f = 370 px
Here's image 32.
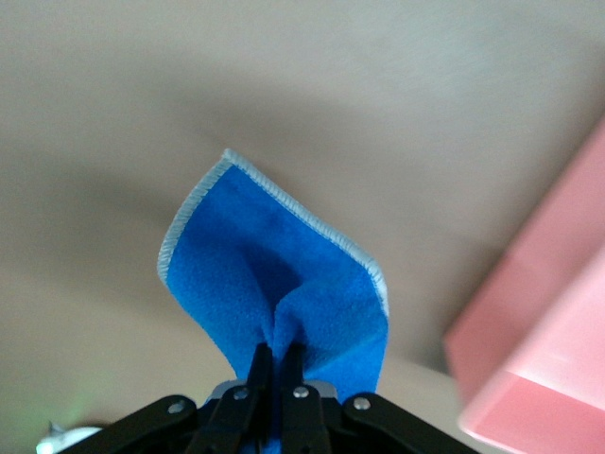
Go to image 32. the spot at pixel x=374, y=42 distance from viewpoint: 11.2 in.
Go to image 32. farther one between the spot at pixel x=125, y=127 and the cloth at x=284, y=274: The spot at pixel x=125, y=127.
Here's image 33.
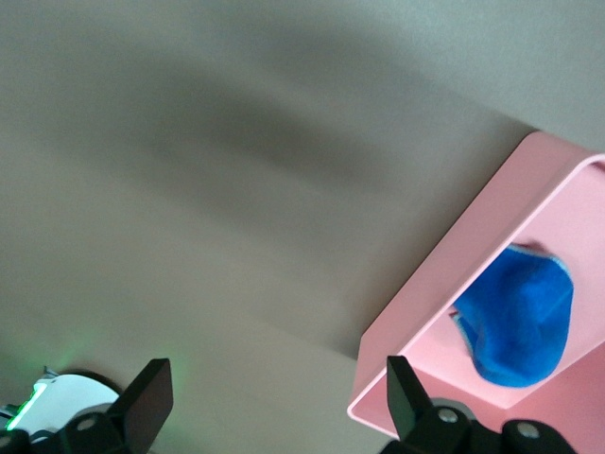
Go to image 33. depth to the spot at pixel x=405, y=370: 5.2 in.
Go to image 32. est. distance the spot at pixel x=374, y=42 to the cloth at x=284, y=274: 7.6 in.
